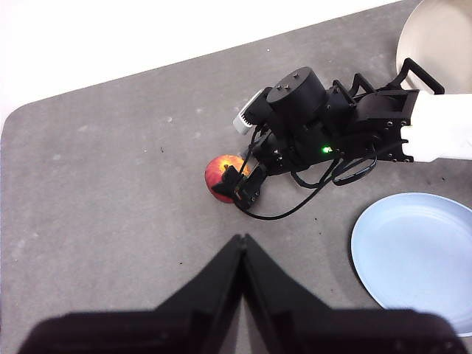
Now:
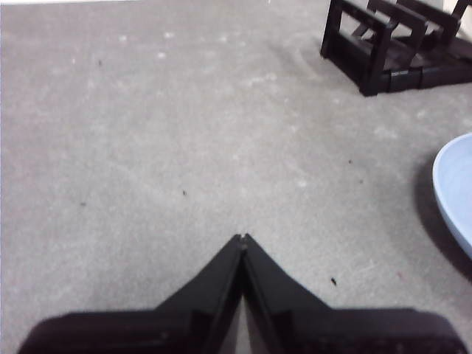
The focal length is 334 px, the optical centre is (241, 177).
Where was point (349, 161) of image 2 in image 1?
[315, 219]
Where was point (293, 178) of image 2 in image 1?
[283, 234]
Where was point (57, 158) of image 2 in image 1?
[160, 235]
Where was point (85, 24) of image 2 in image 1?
[140, 108]
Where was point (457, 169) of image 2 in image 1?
[373, 222]
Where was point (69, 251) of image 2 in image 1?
hidden
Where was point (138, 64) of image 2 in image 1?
[184, 148]
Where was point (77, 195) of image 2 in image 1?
[176, 258]
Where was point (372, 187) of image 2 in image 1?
[326, 236]
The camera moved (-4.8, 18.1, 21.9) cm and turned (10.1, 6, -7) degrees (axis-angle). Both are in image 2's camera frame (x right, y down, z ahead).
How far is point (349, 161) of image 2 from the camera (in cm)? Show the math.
Match in image 1: (315, 219)
Lens distortion: small
With the camera's turn undone = (315, 219) rotated by (-10.1, -6, 7) degrees = (272, 286)
Disparity in y = 286 − 161 = 125 px
Pixels from centre = 286 − 177 = 109 px
Depth = (focal length × move down − pixels from centre × move ahead) ÷ disparity = (334 × 18.1 − 109 × 21.9) ÷ 125 = (6045.4 − 2387.1) ÷ 125 = 3658.3 ÷ 125 = 29.3 cm
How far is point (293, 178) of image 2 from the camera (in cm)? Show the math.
Match in image 1: (283, 234)
Lens distortion: small
With the camera's turn undone = (283, 234) rotated by (-10.1, -6, 7) degrees = (238, 299)
Disparity in y = 299 − 178 = 121 px
Pixels from centre = 299 − 177 = 122 px
Depth = (focal length × move down − pixels from centre × move ahead) ÷ disparity = (334 × 18.1 − 122 × 21.9) ÷ 121 = (6045.4 − 2671.8) ÷ 121 = 3373.6 ÷ 121 = 27.9 cm
